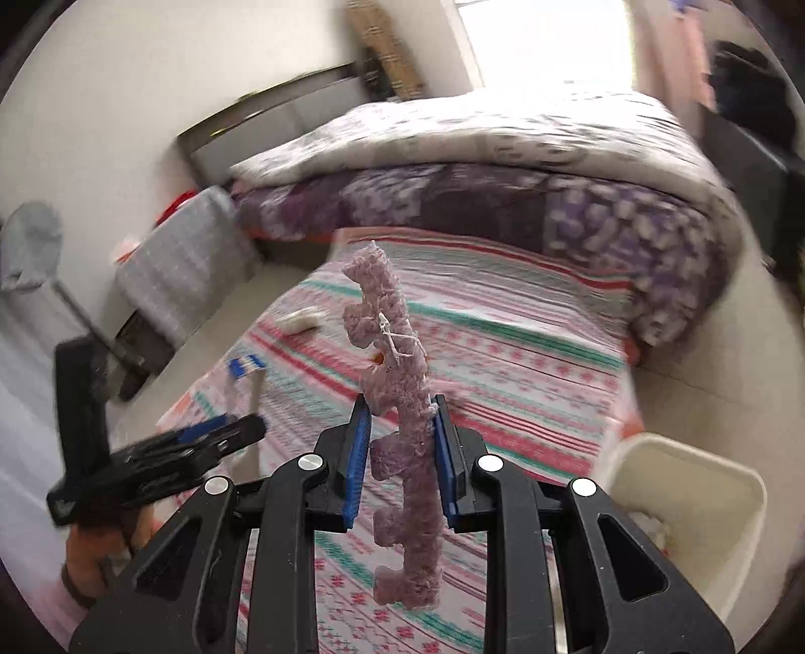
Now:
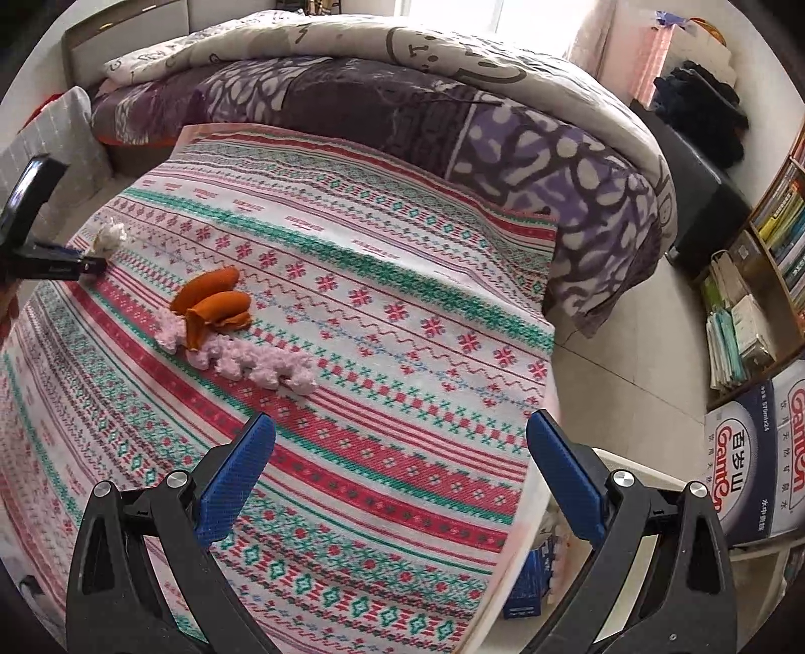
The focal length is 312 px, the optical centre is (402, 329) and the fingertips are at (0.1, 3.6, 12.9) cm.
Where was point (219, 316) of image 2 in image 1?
[407, 365]
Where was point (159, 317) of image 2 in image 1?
[360, 368]
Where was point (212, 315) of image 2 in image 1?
[402, 364]
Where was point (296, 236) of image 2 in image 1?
[452, 314]
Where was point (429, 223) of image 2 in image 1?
[537, 294]
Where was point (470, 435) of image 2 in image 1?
[563, 426]
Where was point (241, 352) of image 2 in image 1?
[422, 385]
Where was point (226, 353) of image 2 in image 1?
[412, 386]
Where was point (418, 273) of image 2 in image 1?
[530, 330]
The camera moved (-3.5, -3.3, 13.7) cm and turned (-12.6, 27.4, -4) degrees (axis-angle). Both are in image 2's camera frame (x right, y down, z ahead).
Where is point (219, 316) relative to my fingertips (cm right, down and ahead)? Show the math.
Match in image 1: (407, 365)
Lens distortion: too large to triangulate
Depth ≈ 19.3 cm
Right of the camera ≈ -13.0 cm
Down from the camera ≈ -0.9 cm
From the fingertips = (right, down, depth) − fingertips = (-13.0, -0.9, 19.3) − (0.1, 3.6, 12.9) = (-13.1, -4.5, 6.4) cm
Between the fingers? no
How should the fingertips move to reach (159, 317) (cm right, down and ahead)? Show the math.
Match in image 1: (360, 368)
Lens distortion: too large to triangulate
Depth ≈ 18.0 cm
Right of the camera ≈ -18.2 cm
Down from the camera ≈ -0.9 cm
From the fingertips = (right, down, depth) − fingertips = (-18.2, -0.9, 18.0) − (0.1, 3.6, 12.9) = (-18.3, -4.5, 5.1) cm
Between the fingers? no
